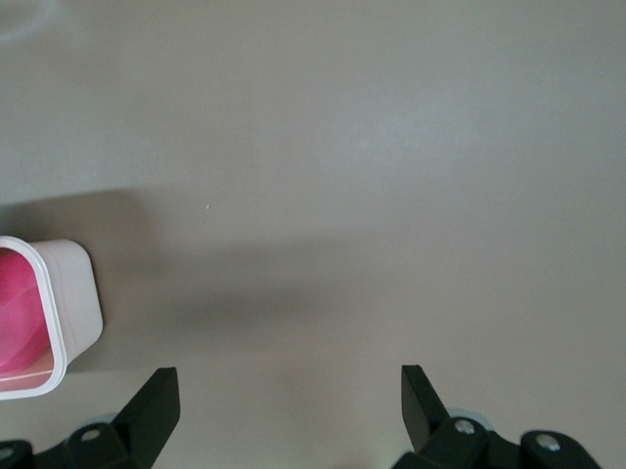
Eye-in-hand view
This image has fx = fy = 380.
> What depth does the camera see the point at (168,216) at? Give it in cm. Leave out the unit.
63.9
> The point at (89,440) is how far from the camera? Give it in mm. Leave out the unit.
103
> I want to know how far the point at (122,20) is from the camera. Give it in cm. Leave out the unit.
59.8
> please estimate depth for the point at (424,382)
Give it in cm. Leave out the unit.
13.9
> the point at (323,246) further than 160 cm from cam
No
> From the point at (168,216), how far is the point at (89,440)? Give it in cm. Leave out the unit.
57.4
